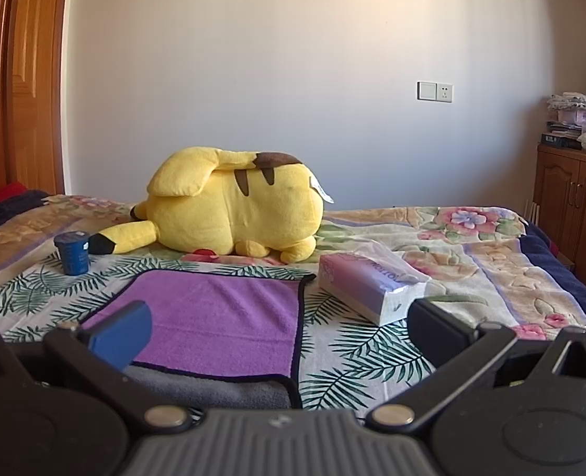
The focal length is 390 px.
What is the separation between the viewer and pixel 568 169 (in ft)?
4.351

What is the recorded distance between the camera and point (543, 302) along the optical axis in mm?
581

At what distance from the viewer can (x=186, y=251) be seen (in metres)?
0.764

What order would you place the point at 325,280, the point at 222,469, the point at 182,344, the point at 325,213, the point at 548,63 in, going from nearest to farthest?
the point at 222,469
the point at 182,344
the point at 325,280
the point at 325,213
the point at 548,63

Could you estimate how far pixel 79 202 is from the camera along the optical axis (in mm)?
1001

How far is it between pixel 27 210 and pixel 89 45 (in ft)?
4.147

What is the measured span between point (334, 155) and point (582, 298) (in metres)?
1.300

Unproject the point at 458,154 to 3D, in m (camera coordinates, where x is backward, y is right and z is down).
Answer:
(-1.653, 0.770, -0.377)

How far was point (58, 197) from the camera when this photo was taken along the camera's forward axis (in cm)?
100.9

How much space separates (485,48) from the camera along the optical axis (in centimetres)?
148.6

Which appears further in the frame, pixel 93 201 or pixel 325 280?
pixel 93 201

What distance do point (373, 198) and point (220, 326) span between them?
1393 millimetres

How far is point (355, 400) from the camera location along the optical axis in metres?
0.363

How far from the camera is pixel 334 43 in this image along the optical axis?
156.2cm

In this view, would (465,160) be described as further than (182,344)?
Yes

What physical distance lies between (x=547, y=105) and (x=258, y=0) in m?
1.469

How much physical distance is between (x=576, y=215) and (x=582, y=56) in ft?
2.935

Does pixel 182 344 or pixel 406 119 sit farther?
pixel 406 119

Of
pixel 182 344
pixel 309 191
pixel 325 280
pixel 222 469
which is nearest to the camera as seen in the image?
pixel 222 469

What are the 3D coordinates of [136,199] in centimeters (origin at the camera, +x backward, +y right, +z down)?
(-188.0, -80.5, -19.4)

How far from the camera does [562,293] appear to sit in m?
0.600

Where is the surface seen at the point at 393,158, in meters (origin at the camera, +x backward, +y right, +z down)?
(-1.694, 0.459, -0.358)

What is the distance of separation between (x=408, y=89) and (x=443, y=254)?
1073mm
